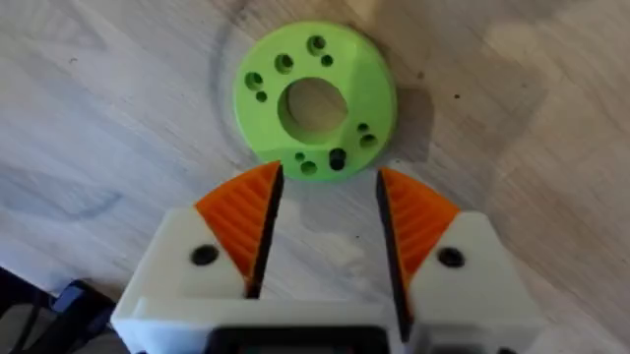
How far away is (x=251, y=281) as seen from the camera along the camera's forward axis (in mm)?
135

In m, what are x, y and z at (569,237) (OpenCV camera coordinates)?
(0.162, 0.042, 0.233)

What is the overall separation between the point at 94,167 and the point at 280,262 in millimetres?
149

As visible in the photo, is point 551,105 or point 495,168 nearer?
point 551,105

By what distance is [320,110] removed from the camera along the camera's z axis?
21.0 cm

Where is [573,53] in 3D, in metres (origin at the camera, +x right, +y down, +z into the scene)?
(0.129, -0.061, 0.183)

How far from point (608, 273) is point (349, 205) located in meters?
0.180

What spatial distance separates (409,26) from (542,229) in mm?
156

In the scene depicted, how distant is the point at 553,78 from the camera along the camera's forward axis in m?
0.190

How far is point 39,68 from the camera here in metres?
0.225

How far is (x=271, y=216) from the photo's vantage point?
0.172 meters

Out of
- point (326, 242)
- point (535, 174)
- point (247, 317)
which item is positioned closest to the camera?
point (247, 317)

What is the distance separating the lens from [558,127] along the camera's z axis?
0.660ft

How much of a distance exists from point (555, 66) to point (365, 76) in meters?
0.099

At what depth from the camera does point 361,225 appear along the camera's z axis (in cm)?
24.9

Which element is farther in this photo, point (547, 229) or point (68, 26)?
point (547, 229)

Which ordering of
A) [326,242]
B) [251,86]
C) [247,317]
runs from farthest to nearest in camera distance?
[326,242]
[251,86]
[247,317]

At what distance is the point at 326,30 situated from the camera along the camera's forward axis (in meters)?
0.175

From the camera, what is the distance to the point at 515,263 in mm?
247

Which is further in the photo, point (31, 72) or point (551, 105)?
point (31, 72)

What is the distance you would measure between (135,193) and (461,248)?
0.223 meters

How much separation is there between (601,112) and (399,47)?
0.115 m

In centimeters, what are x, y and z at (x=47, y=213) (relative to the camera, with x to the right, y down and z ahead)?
(-21.3, 3.3, 28.3)
